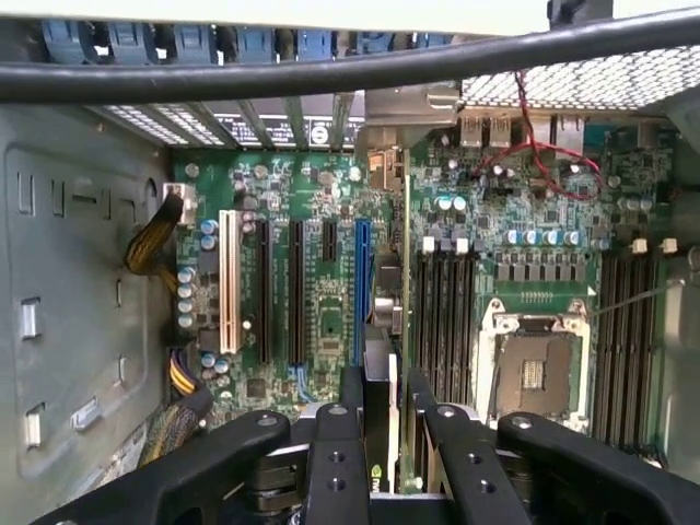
### Is the point at (154, 436) further away from the camera than the gpu located at (378, 438)?
Yes.

### What is the direct line distance between the gpu located at (378, 438) and the point at (413, 353)? Answer in cm. Tell me briefly.
Close to 14.9 centimeters.

### Which of the two, the open processor socket located at (533, 372) or the point at (43, 504), is further from the camera? Tell me briefly.
Probably the open processor socket located at (533, 372).

### Please report the distance between the lens and the point at (413, 353). Answer in cm. Tell me briefly.
28.0 centimeters or so.

### how far away is the point at (268, 42) from the camera in this shot
Answer in cm. Tell me briefly.
About 14.4 centimeters.

### From the camera, how far is the point at (674, 365)? Answer in cm. Tell me briefly.
About 28.5 centimeters.

### Can you measure the open processor socket located at (533, 372) to the point at (43, 504)? Answer in cm. Tell me briefly.
Around 26.9 centimeters.

### From this vantage point, how far off is the point at (581, 473)? Answer in cm. Tell me briefly.
8.7 centimeters from the camera.

